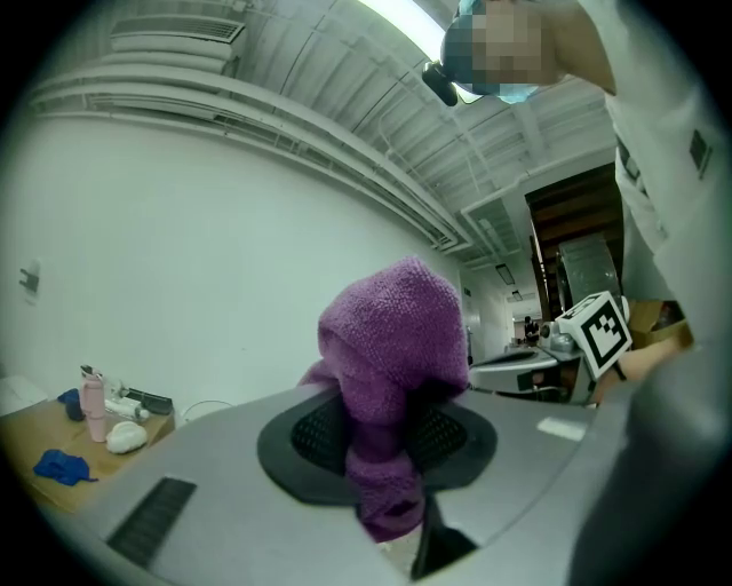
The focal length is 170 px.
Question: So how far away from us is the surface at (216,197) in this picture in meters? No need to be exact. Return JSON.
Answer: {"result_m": 0.9}

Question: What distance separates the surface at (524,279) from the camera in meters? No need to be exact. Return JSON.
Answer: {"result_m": 3.3}

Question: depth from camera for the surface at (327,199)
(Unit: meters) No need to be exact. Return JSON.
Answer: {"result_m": 1.4}

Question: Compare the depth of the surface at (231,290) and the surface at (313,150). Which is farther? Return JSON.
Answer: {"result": "surface at (313,150)"}

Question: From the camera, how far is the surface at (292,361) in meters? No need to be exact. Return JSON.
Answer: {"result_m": 1.0}

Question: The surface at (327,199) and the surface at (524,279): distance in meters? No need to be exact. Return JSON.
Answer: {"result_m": 4.5}

